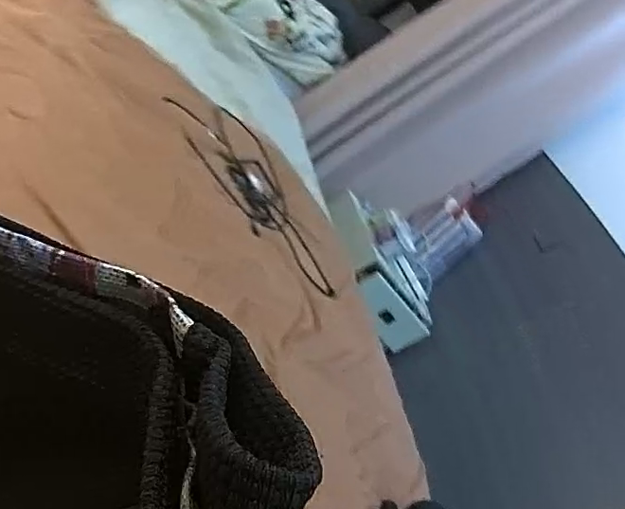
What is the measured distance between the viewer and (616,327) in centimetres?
159.6

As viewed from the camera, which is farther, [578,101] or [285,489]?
[578,101]

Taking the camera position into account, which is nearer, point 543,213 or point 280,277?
point 280,277

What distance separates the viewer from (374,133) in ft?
6.018

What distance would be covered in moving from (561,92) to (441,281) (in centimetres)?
81.4

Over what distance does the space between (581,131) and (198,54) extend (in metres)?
1.575

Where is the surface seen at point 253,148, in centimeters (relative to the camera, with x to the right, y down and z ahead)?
(-10.4, -19.3, 104.3)

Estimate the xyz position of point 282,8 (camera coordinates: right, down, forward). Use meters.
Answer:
(-0.064, -0.757, 1.677)

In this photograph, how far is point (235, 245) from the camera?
742 millimetres

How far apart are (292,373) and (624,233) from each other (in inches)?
59.63

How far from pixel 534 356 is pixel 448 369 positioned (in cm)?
29.7

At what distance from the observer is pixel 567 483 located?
1.424 metres

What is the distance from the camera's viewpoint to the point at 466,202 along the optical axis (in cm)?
198.6

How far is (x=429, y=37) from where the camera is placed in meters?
1.659

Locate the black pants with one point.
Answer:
(0,336)

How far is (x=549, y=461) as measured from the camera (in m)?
1.494

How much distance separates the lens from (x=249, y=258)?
2.470 ft

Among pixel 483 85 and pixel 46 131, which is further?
pixel 483 85
